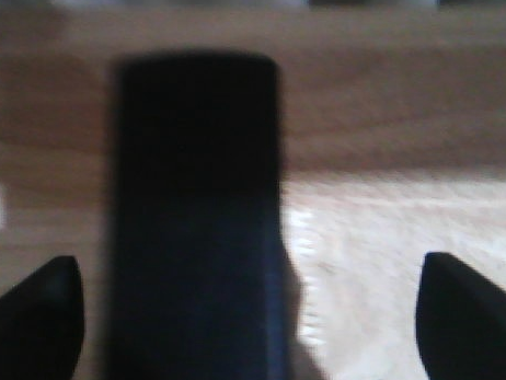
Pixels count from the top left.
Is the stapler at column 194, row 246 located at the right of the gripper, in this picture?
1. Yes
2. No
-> 2.
